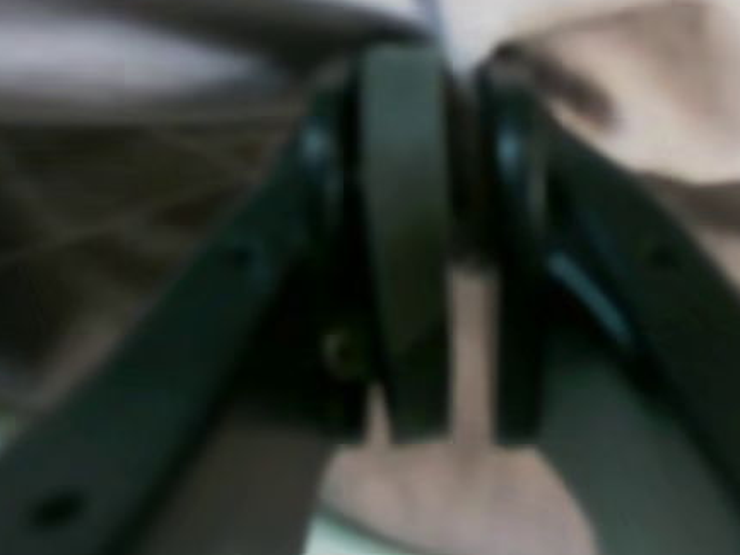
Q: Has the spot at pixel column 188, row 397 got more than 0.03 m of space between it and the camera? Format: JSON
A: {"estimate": true}
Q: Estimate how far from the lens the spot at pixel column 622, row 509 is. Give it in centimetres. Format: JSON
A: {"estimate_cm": 8.0}
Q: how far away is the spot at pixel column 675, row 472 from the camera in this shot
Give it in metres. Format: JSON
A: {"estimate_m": 0.067}
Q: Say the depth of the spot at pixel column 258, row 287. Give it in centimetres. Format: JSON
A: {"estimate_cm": 8.2}
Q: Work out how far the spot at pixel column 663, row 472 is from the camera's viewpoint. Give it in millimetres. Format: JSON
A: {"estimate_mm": 69}
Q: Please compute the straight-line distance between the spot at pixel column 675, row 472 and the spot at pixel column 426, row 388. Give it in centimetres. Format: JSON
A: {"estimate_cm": 3.8}
